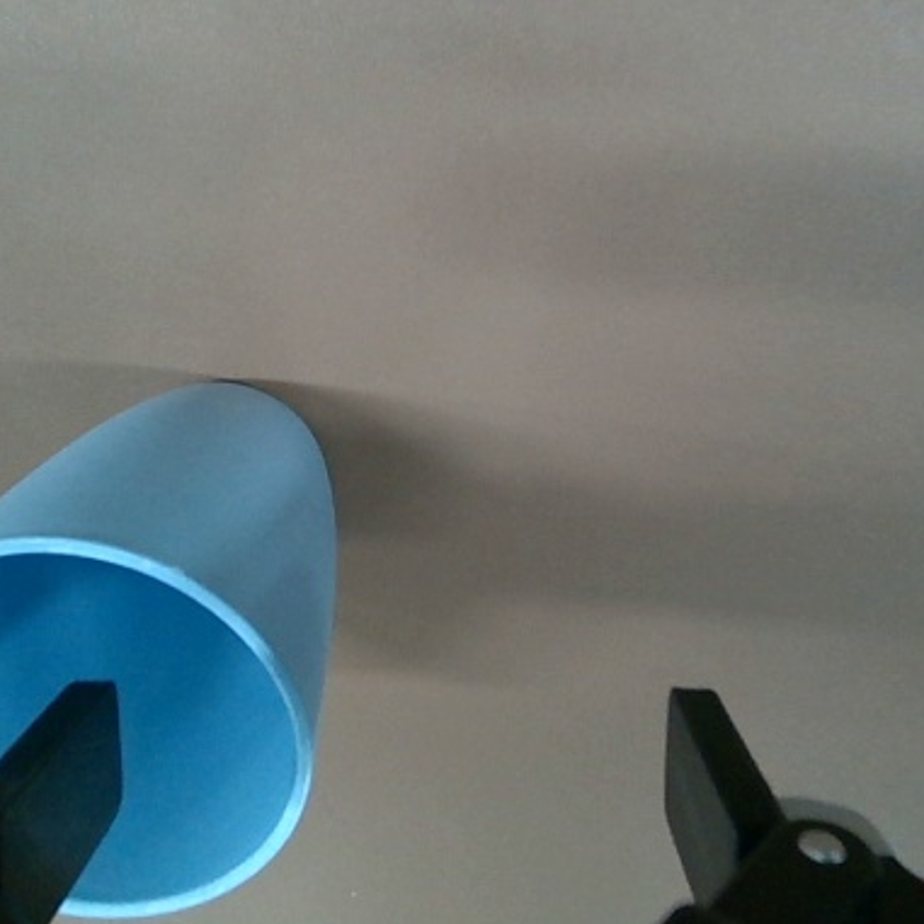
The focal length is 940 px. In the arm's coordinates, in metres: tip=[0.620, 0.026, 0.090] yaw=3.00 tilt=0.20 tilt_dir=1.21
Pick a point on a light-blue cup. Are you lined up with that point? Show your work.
Light-blue cup: at (158, 559)
Where the gripper would land: (434, 490)
Error right in the picture ≈ -0.035 m
Error up in the picture ≈ 0.035 m (measured parallel to the ground, though from here the point appears below the landing spot)
Picture right, in the arm's axes = (cos(yaw), sin(yaw)) = (cos(3.00), sin(3.00)) = (-0.990, 0.141)
Picture up, in the arm's axes = (-sin(yaw), cos(yaw)) = (-0.141, -0.990)
Move = error right × picture right + error up × picture up = -0.035 × (-0.990, 0.141) + 0.035 × (-0.141, -0.990) = (0.030, -0.040) m
New position = tip + move = (0.620, 0.026) + (0.030, -0.040) = (0.650, -0.014) m
Length of the move = √(0.030² + (-0.040)²) = 0.050 m
Lined up (within 0.02 m)? 0.050 ≥ 0.02, so no
